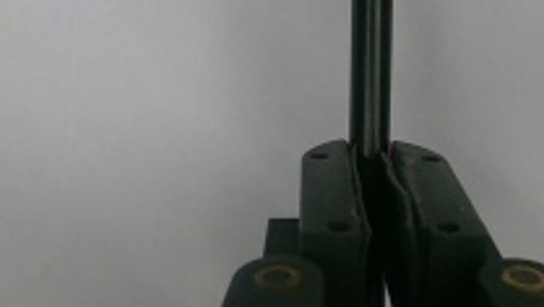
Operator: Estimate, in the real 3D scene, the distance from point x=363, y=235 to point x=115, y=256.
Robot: 8.4 cm.
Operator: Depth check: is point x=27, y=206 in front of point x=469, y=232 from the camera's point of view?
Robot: No.
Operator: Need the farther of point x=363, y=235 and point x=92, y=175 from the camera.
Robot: Point x=92, y=175.
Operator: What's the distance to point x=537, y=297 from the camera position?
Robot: 6.3 cm.
